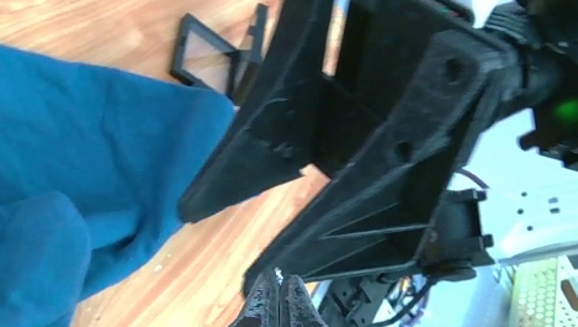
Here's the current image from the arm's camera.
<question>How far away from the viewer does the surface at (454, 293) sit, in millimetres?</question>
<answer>758 millimetres</answer>
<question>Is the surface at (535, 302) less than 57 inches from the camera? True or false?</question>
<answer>True</answer>
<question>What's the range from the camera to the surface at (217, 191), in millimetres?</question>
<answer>233 millimetres</answer>
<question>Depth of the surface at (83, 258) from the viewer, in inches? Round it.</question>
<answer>11 inches</answer>
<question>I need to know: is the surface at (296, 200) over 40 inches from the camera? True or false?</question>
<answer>False</answer>
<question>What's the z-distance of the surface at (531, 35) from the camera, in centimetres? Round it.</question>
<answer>25 centimetres</answer>
